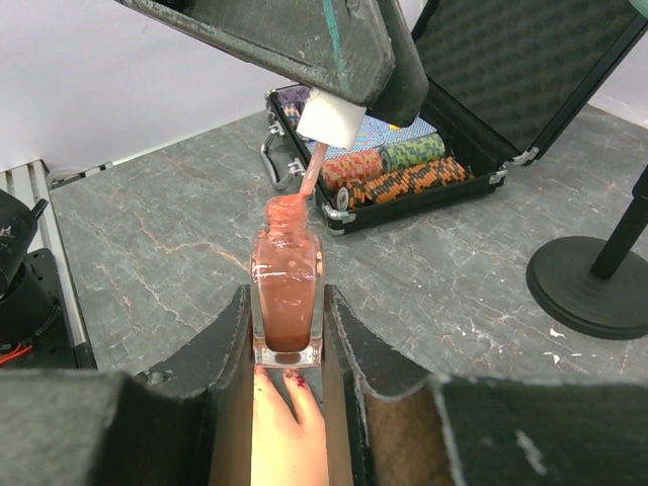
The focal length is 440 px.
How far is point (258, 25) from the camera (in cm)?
11.5
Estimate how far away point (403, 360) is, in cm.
8.7
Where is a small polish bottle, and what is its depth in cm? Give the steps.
Location: (287, 293)
Endpoints: (287, 195), (287, 367)
Apparent span = 367 − 195 = 172 px
Actual span ≈ 4.8 cm
Distance = focal length × actual span ÷ apparent span = 440 × 4.8 ÷ 172 = 12.3 cm
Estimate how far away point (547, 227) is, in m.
0.46
